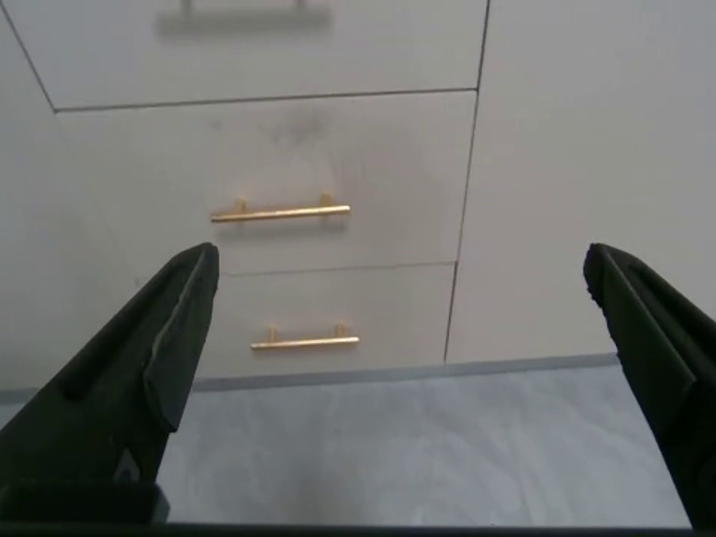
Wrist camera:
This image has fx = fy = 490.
What's the camera's distance to the surface at (402, 48) in mm? Digits only. 421
hey which is further back, the surface at (543, 225) or the surface at (555, 507) surface at (555, 507)
Which is farther out, the surface at (369, 376) or the surface at (446, 112)? surface at (369, 376)
Let me know the depth of the surface at (649, 506). (in mm) Digits only. 684
Compute the norm of the vector from the surface at (369, 376) to the surface at (649, 506). (in mm) Digits only. 445
What is the distance between the camera and the surface at (88, 275) in mm? Digits only. 577
Determine the distance from the surface at (555, 507) to the surface at (88, 275). (in mm) Digits only. 686
